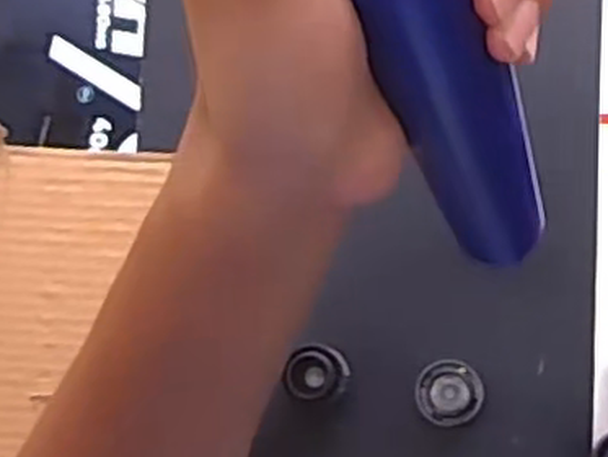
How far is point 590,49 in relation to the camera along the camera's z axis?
44.8cm

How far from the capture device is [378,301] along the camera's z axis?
43.6cm

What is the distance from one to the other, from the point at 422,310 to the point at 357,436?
2.58 inches

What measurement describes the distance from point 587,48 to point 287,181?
0.841 ft

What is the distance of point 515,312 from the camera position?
1.411 ft

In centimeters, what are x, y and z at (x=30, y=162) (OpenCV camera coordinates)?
(-13.4, -3.1, 49.3)

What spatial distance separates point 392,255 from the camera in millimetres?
435

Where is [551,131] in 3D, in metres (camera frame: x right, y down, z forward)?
(0.116, -0.045, 0.442)

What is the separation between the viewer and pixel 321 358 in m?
0.426

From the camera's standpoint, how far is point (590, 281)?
430 mm

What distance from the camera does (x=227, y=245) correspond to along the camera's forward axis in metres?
0.266

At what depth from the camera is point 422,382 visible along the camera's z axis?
0.422 metres

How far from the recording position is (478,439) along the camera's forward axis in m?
0.428

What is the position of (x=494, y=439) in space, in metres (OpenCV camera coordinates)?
(0.088, 0.097, 0.426)
